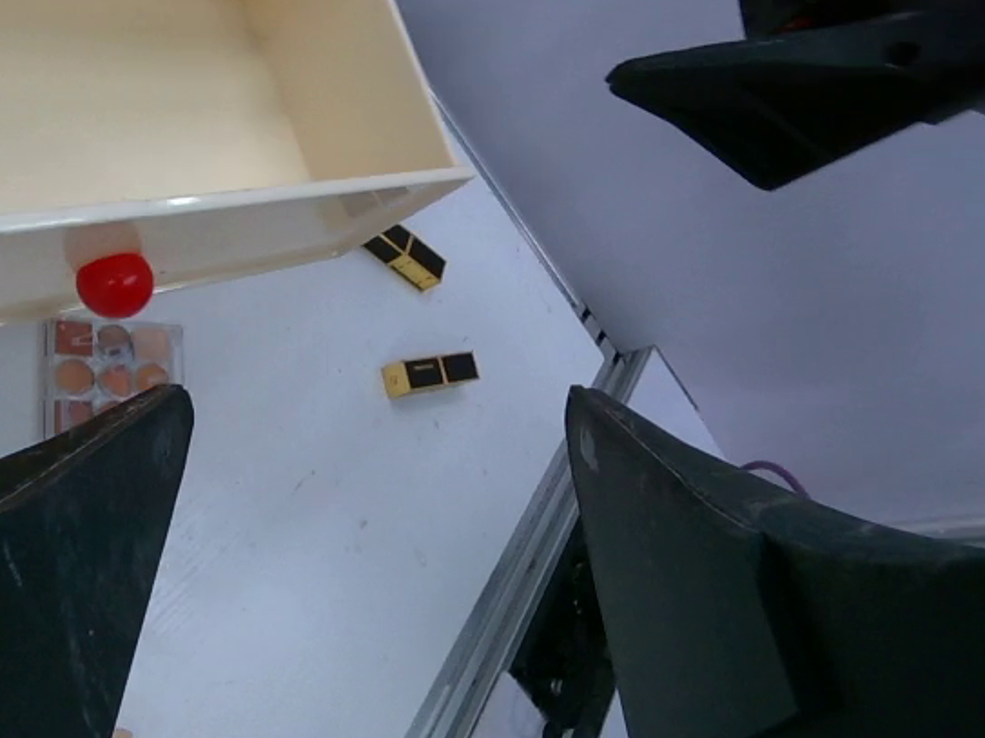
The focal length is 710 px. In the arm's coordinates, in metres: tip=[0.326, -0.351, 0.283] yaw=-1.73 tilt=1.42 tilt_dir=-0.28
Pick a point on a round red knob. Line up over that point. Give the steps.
Round red knob: at (115, 281)
Going straight down, the gripper lands at: (26, 561)
Offset right in the picture ≈ -0.042 m (measured parallel to the ground, though from here the point appears right of the landing spot)
Offset up in the picture ≈ 0.037 m
Picture right, in the arm's axes = (cos(yaw), sin(yaw)) = (cos(-1.73), sin(-1.73)) = (-0.159, -0.987)
Picture up, in the arm's axes = (-sin(yaw), cos(yaw)) = (0.987, -0.159)
Move = offset right × picture right + offset up × picture up = -0.042 × (-0.159, -0.987) + 0.037 × (0.987, -0.159) = (0.043, 0.036) m
New position = tip + move = (0.326, -0.351) + (0.043, 0.036) = (0.369, -0.315) m
Length of the move = √(0.043² + 0.036²) = 0.056 m
Lined up to begin with (within 0.02 m)? 0.056 ≥ 0.02, so no
